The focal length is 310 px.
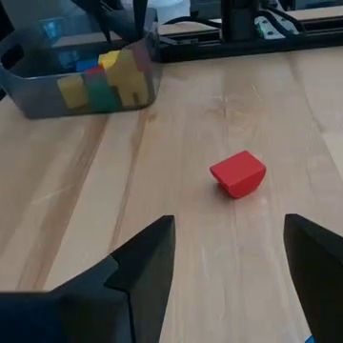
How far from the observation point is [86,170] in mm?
322

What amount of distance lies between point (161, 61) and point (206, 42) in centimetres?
7.5

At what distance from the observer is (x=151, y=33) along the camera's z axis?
1.293 feet

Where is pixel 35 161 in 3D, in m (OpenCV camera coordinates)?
(-0.145, -0.011, 0.346)

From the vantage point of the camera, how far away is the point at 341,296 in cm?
6.6

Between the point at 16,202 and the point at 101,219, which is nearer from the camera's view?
the point at 101,219

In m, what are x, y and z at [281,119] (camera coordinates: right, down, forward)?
(0.121, -0.057, 0.330)

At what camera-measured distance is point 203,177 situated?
0.28m

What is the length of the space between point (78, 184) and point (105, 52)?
256 mm

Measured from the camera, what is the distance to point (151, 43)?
39.1 cm

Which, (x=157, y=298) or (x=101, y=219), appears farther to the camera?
(x=101, y=219)

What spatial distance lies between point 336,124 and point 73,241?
0.907ft

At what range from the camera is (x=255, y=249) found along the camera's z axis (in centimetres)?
21.9

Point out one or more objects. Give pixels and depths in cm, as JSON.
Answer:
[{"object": "lone red block", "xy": [236, 173], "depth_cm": 25.1}]

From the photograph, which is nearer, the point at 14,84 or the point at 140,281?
the point at 140,281

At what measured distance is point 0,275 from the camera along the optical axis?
24.3 centimetres

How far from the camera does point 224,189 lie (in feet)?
0.88

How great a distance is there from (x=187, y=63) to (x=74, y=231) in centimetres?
32.2
